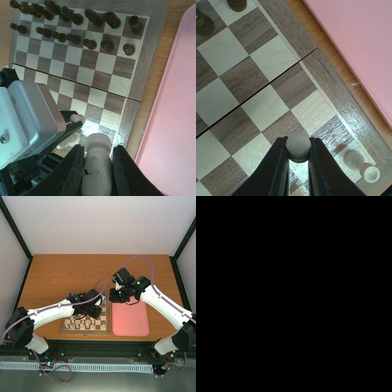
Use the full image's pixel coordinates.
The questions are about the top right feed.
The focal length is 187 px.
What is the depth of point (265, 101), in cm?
15.8
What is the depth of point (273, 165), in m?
0.064
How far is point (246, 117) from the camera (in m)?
0.155
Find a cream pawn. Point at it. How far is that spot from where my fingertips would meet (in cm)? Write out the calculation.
Where the fingertips would meet: at (299, 149), depth ≈ 9.5 cm
Cream pawn: at (298, 146), depth ≈ 8.2 cm
Ahead = object depth - fingertip depth = 8.2 - 9.5 = -1.3 cm
Right of the fingertips ≈ 0.0 cm
Down from the fingertips ≈ -0.6 cm
Straight-line distance = √(ahead² + right² + down²) = √((-1.3)² + 0.0² + (-0.6)²) = 1.4 cm
